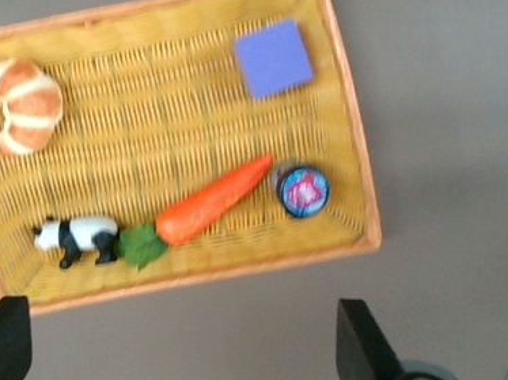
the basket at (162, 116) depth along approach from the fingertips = 16.0 inches.
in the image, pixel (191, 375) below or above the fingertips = Below.
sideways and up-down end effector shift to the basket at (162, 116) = Left: 1.9 inches / up: 1.7 inches.
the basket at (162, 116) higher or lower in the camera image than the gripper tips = Higher.
